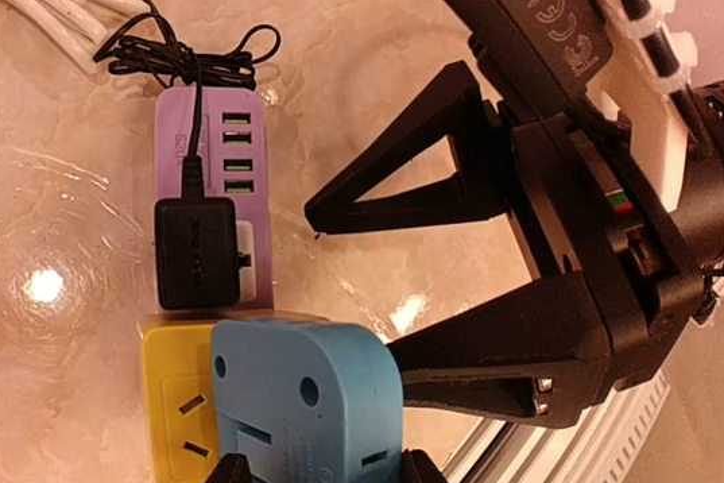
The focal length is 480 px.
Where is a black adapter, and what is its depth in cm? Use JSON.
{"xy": [194, 228], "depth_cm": 14.4}
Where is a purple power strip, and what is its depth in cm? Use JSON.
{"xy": [232, 147], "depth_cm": 18.1}
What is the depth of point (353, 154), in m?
0.257
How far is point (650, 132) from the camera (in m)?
0.089
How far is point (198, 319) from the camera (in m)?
0.137
